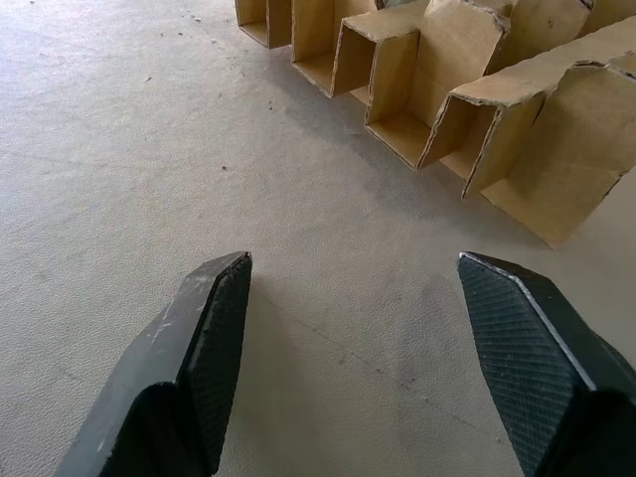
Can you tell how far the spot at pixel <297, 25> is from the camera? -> Close to 13.9 centimetres.
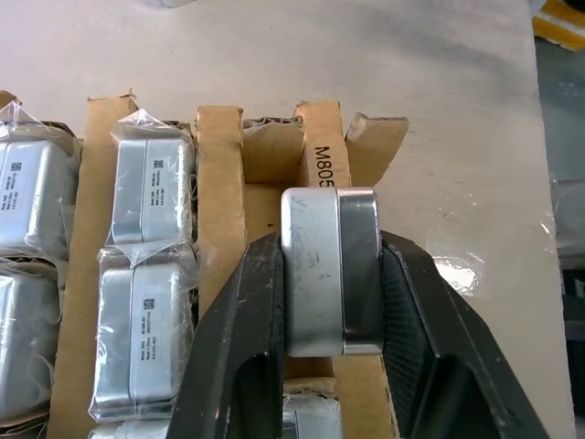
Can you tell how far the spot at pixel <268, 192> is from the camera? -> Close to 15.8 centimetres.
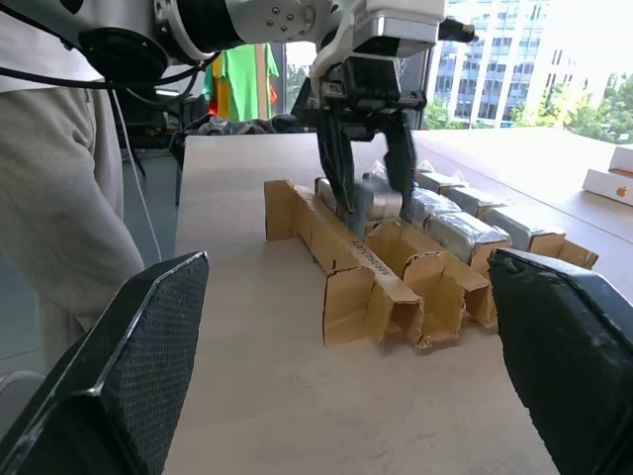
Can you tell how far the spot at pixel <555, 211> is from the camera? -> Close to 41.5 centimetres.
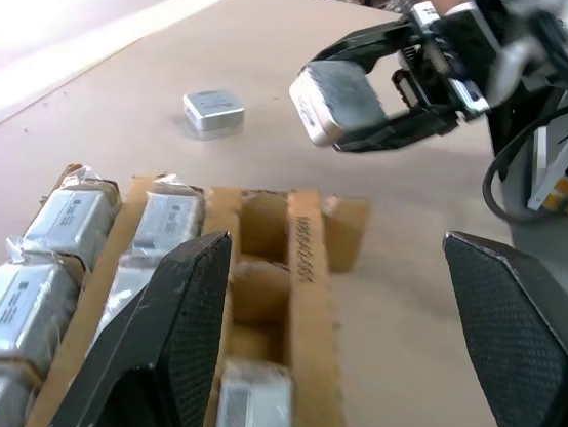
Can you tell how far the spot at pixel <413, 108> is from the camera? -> Close to 22.1 centimetres.
